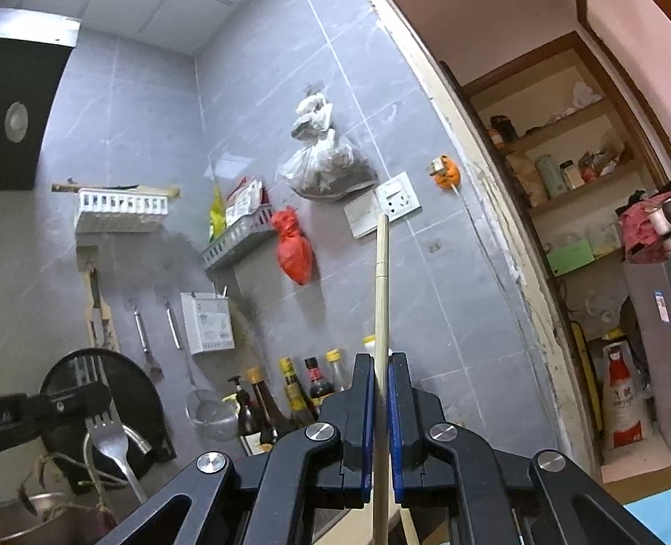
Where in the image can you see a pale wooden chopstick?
(381,324)

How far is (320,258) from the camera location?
0.868 m

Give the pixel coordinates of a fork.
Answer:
[113,447]

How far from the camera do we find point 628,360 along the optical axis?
1.126m

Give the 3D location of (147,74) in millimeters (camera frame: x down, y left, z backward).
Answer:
(-742, 741, -1036)

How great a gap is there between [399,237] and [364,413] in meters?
0.673

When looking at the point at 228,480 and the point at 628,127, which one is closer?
the point at 228,480

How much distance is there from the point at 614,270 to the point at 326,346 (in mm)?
1561

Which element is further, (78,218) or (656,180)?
(656,180)

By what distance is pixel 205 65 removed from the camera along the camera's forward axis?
1205mm

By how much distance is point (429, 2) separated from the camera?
4.399 feet

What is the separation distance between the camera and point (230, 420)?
82.6cm

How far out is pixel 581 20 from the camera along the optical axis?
1.170 meters

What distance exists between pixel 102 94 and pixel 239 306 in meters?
0.867

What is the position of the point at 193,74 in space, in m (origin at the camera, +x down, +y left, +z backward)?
(-0.839, 0.634, -1.234)

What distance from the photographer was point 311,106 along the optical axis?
30.75 inches

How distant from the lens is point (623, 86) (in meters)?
1.164

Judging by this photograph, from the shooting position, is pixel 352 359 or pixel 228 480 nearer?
pixel 228 480

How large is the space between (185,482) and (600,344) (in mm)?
1892
